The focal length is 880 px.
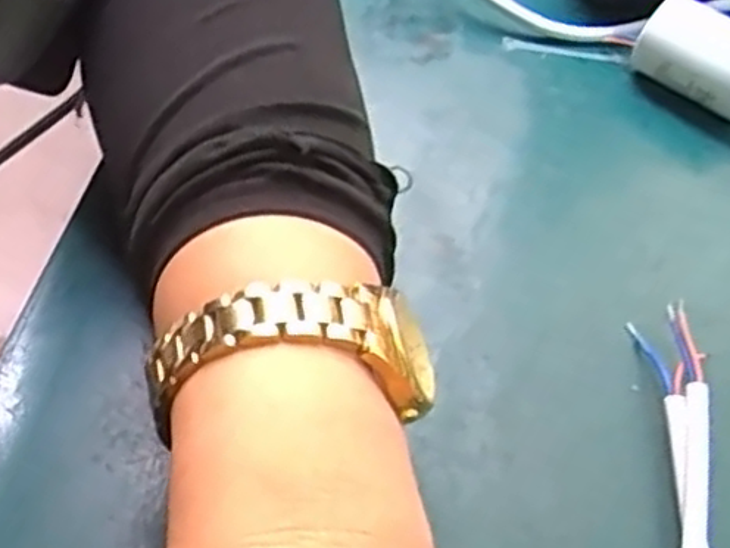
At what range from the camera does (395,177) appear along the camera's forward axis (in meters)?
0.22

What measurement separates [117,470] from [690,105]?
228 millimetres

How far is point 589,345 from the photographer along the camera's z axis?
0.815 ft

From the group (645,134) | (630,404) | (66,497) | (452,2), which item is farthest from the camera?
(452,2)

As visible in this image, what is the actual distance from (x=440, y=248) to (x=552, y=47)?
4.34 inches

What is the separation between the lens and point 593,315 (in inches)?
10.00

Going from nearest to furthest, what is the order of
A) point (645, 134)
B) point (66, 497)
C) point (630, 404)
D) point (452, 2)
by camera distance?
point (66, 497)
point (630, 404)
point (645, 134)
point (452, 2)

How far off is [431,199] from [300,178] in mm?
94

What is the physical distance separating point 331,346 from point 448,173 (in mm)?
131

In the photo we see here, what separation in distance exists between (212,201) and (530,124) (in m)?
0.15

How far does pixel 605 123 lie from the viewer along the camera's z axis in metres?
0.31

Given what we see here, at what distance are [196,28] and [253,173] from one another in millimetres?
51

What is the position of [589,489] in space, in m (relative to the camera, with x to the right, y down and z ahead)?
(0.055, 0.053, 0.220)

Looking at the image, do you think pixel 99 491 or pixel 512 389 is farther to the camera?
pixel 512 389

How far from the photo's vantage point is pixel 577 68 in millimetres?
329

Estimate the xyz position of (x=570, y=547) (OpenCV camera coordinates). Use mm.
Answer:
(49, 65, 211)

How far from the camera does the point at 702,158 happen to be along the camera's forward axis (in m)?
0.30

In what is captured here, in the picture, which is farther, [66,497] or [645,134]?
[645,134]

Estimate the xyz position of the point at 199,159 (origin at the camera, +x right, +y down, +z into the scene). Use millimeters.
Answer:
(-36, -25, 192)

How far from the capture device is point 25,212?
874mm

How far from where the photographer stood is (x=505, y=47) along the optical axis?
13.13 inches

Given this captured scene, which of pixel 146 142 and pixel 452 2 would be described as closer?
pixel 146 142

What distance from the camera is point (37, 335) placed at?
0.24 m
